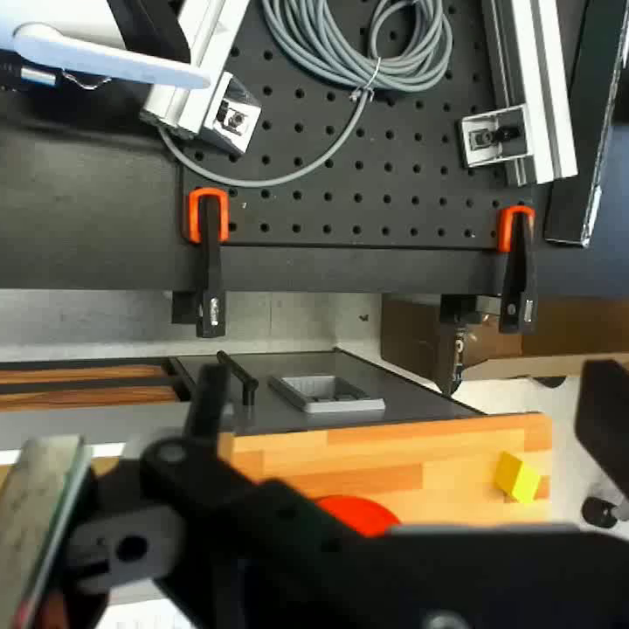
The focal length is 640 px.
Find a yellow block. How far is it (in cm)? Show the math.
Position in the image: (515, 477)
Edge pixels: (497, 466), (536, 491)
Apparent span = sqrt((536 - 497)^2 + (491 - 466)^2) = 46 px
Physical span ≈ 5.3 cm
Distance from the camera = focal length * physical span / apparent span = 640 * 5.3 / 46 = 73.7 cm
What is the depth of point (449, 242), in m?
0.557
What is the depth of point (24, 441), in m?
0.683
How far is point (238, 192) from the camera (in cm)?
49.5
